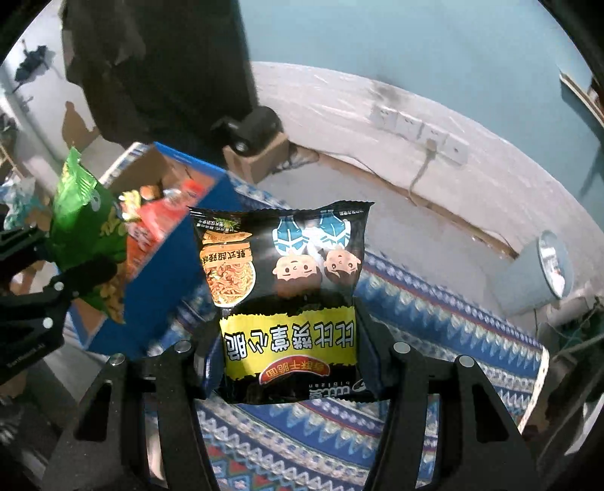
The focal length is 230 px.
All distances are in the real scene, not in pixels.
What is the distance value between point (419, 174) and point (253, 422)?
2.794ft

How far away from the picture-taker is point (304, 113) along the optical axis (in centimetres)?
80.7

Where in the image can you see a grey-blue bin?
(540, 272)

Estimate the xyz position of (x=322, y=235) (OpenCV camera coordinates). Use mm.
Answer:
(13, -4, 101)

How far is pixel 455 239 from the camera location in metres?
0.73

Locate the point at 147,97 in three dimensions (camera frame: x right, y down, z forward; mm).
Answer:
(-428, -434, 488)

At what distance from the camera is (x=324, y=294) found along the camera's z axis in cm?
9.2

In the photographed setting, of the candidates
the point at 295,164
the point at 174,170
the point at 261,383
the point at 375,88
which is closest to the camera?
the point at 261,383

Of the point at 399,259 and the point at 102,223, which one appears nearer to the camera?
the point at 102,223

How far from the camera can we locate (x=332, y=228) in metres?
0.10

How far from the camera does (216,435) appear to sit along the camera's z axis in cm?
21.9

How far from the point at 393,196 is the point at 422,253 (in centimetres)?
25.3

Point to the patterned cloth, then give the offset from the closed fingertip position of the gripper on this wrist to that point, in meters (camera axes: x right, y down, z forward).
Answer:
[434, 321], offset (0.198, 0.072, 0.141)

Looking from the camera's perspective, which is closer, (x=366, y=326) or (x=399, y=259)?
(x=366, y=326)

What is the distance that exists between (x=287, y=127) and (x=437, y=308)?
90.2 centimetres

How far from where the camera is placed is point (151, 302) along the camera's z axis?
26.1cm

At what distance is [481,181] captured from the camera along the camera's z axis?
561mm

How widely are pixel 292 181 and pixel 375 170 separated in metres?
0.34

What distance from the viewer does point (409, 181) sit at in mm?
773
